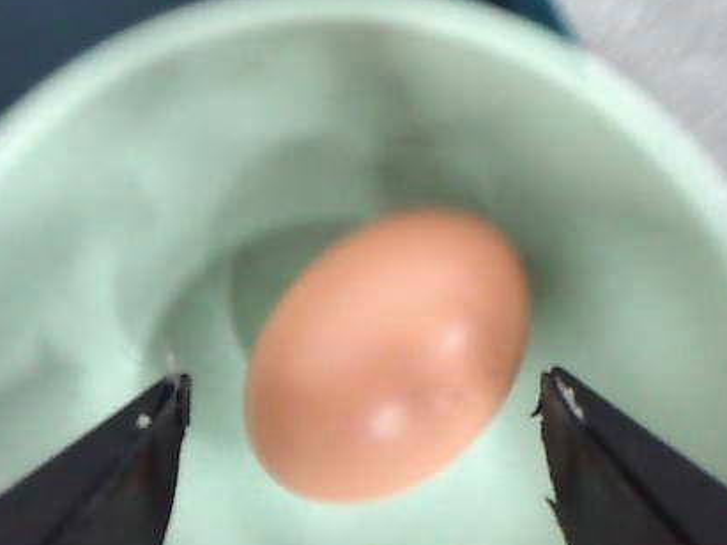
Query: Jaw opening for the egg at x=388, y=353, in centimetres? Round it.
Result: 6 centimetres.
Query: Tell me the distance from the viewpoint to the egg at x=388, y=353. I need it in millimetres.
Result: 137 millimetres.
